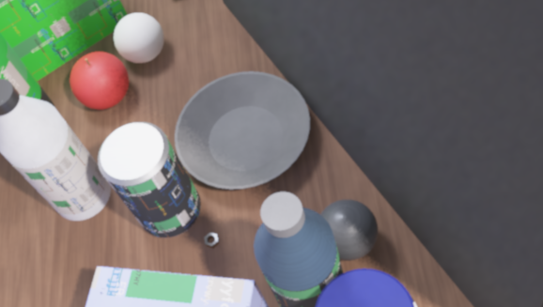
Of the two, the ball at 138,38 and the spot at 137,286, which one is farther back?
The ball at 138,38
The spot at 248,291 or the spot at 148,43: which one is nearer the camera?
The spot at 248,291
What is the distance between the camera and the spot at 472,190?
50.8 centimetres
Check which of the spot at 22,111 and the spot at 202,145 is farther from the camera.
The spot at 202,145
From the camera, how far is the spot at 29,142?
66.4 centimetres
How much is the distance from the ball at 138,38 to the spot at 202,145?
14.6 centimetres
